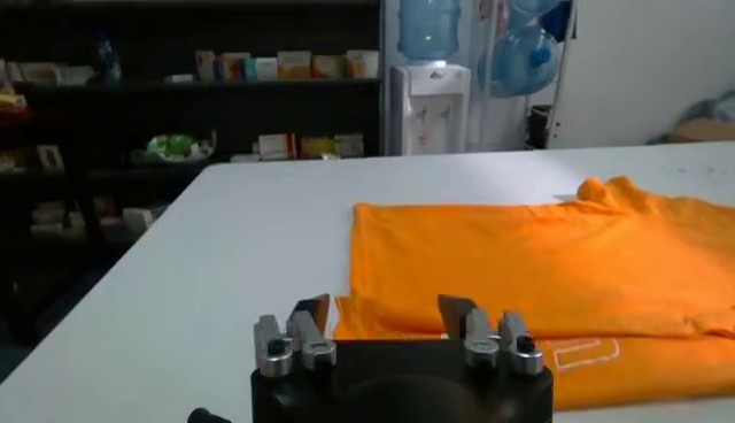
camera range gap pixel (425, 158) over pixel (712, 301) ... 0.4 m
Euclidean pixel (140, 150)–the shirt at (541, 259) ... 1.9 m
depth at pixel (360, 97) ... 1.9 m
depth gap pixel (114, 175) vs pixel (397, 197) ... 1.1 m
depth reading for the shirt at (541, 259) ... 0.4 m
distance from camera to pixel (234, 92) ... 1.8 m
